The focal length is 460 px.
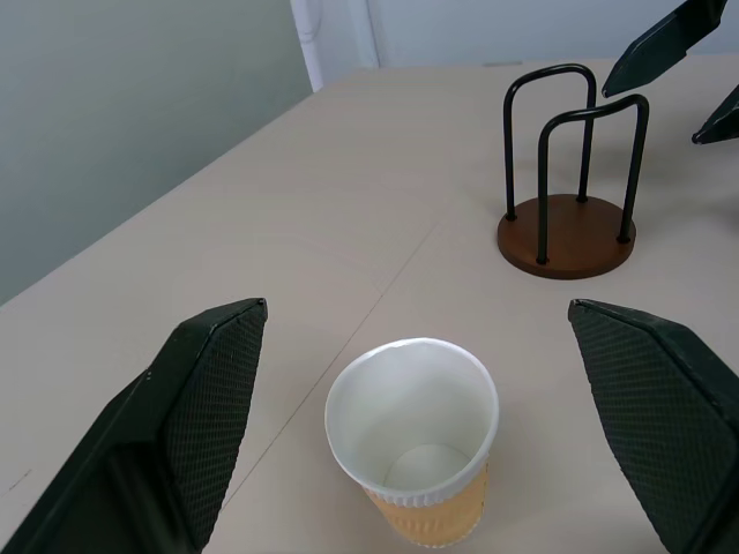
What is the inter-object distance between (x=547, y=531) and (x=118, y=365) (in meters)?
0.341

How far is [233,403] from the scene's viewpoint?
0.082 metres

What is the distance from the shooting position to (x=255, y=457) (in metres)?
0.284

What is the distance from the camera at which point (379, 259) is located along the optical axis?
40.6cm

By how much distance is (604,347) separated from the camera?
0.295ft

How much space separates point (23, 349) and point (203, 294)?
0.593 feet

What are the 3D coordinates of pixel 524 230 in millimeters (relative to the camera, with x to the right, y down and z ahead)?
(128, -41, 377)

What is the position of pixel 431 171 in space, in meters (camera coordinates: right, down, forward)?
(0.067, -0.119, 0.498)

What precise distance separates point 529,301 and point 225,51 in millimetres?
746

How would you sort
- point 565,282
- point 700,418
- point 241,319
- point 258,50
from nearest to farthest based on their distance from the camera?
point 700,418, point 241,319, point 565,282, point 258,50

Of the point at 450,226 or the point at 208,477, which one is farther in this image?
the point at 450,226

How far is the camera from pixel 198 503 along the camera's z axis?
6.8cm

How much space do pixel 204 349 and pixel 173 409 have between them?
0.040 feet

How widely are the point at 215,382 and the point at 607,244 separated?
34.1cm

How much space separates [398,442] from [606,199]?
0.284 meters

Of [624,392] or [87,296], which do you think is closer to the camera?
[624,392]

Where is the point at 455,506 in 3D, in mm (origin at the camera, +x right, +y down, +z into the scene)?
(37, 97, 194)

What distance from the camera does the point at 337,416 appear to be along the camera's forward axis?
0.203 metres

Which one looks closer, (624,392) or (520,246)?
(624,392)

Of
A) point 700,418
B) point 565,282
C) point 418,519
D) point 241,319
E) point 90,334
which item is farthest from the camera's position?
point 90,334

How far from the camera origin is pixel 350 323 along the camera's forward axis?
0.355 metres

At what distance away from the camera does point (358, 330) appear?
13.68 inches

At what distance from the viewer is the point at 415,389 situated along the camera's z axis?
22.4cm
